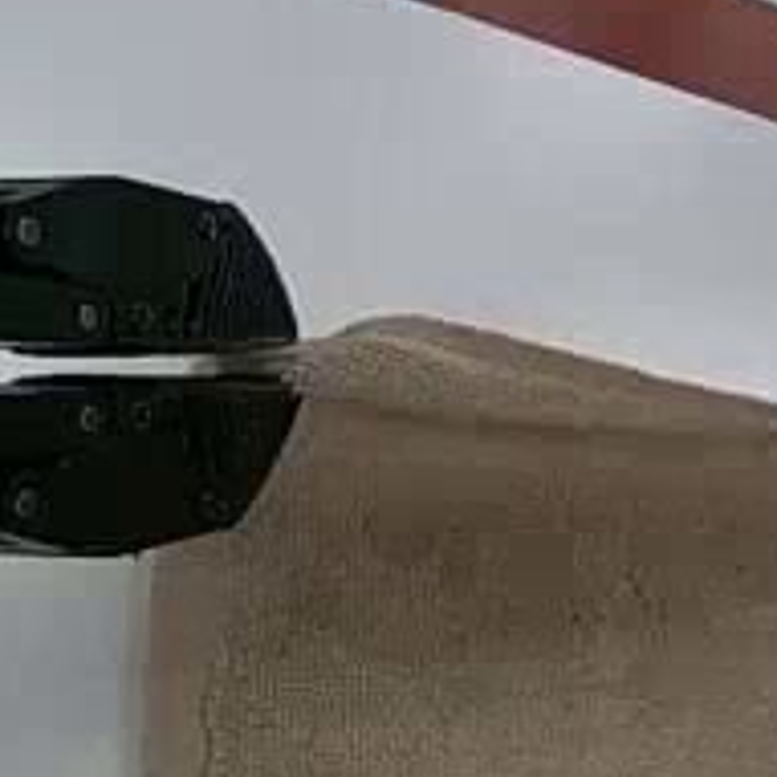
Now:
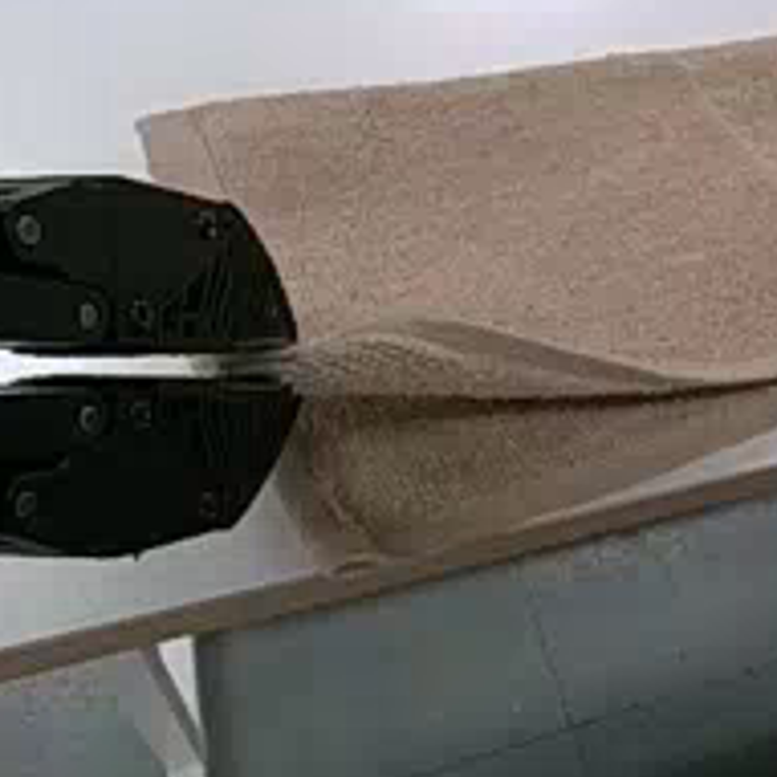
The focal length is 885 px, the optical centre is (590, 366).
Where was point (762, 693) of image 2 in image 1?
out of view
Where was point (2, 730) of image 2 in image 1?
out of view
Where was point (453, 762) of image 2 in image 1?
out of view
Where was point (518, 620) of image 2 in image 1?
out of view
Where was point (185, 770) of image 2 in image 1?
out of view
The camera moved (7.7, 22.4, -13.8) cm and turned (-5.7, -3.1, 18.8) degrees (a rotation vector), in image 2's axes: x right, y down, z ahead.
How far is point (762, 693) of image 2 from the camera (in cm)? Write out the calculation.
Same point in image 1: out of view, so can't triangulate
Depth ≈ 102.4 cm
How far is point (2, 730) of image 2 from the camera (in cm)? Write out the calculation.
Same point in image 1: out of view, so can't triangulate
Depth ≈ 88.8 cm
